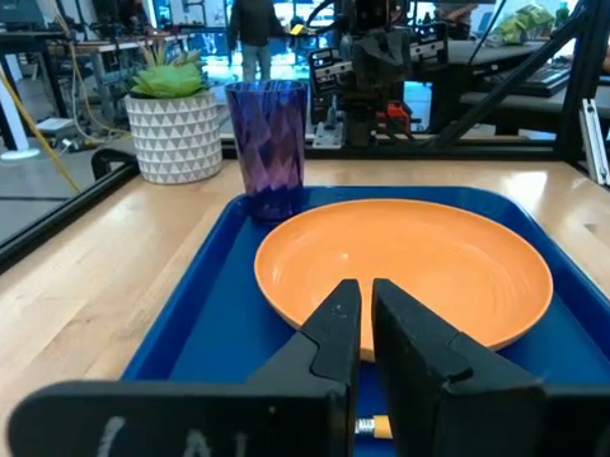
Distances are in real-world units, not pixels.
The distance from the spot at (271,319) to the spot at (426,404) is 303 millimeters.
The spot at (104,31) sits 4170 millimeters from the camera.
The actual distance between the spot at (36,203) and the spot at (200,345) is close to 3141 millimeters.
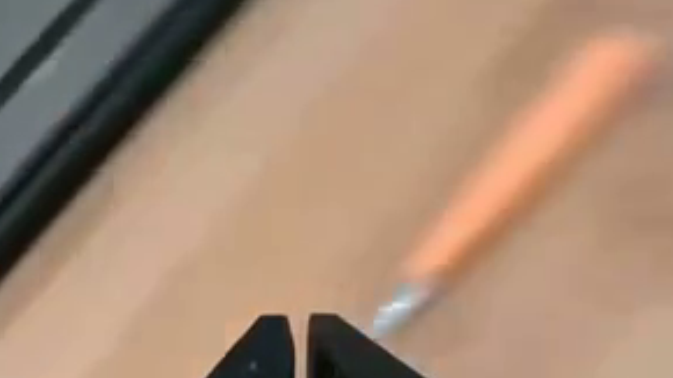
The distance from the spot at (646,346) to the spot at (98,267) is 208 millimeters.
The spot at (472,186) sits 284 millimeters from the camera.
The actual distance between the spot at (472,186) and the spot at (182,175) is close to 121 millimeters.
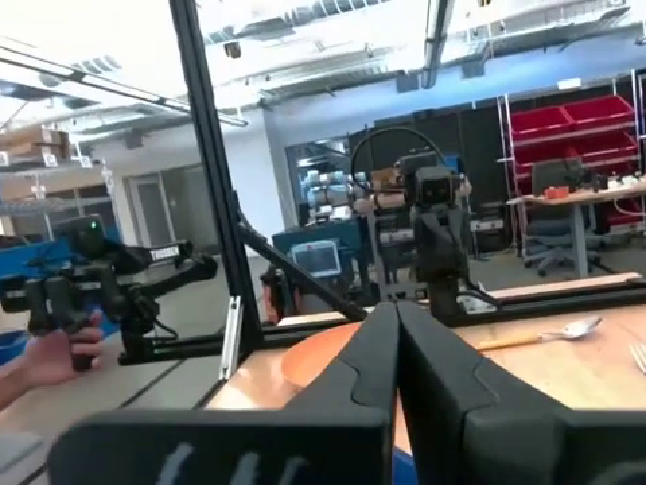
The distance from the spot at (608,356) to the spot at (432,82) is 4294 millimeters.
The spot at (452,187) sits 597 millimeters from the camera.
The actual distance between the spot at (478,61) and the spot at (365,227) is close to 2633 millimeters.
